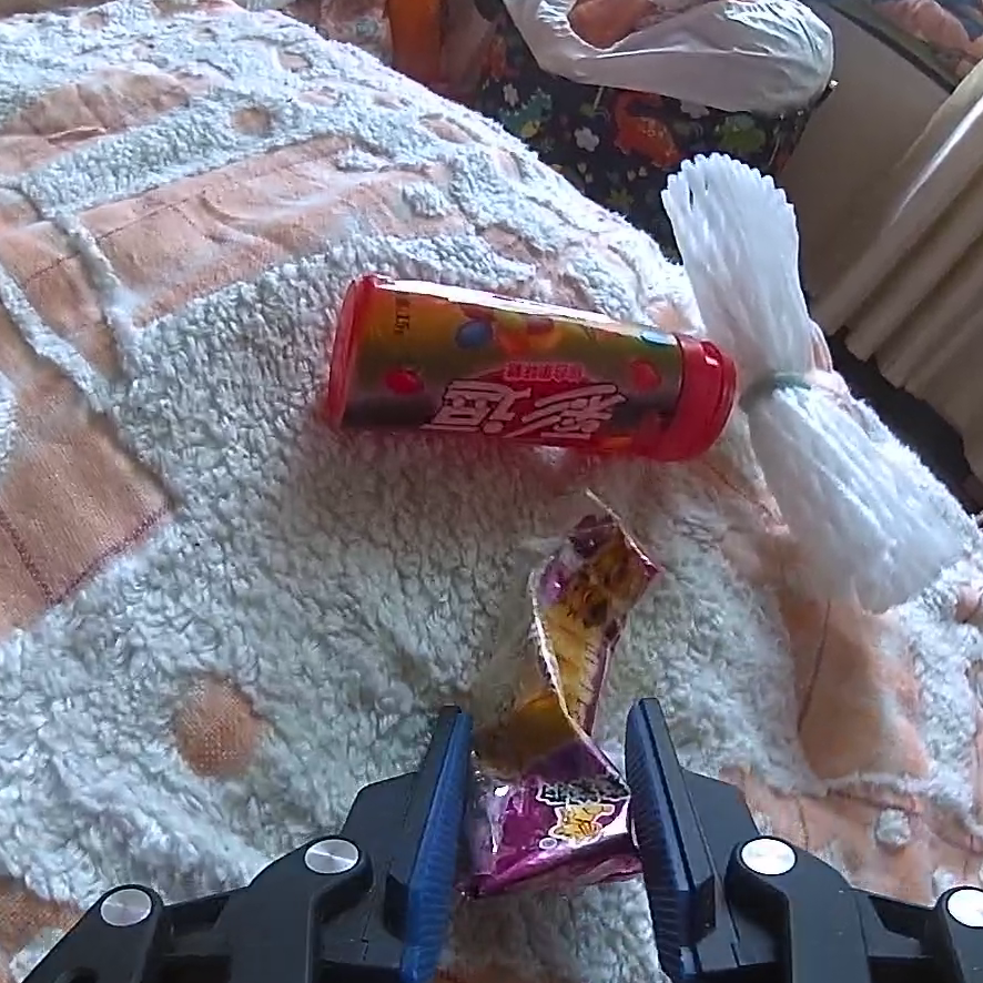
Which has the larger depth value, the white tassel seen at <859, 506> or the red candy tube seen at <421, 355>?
The white tassel

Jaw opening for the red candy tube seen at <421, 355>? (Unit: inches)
1.2 inches

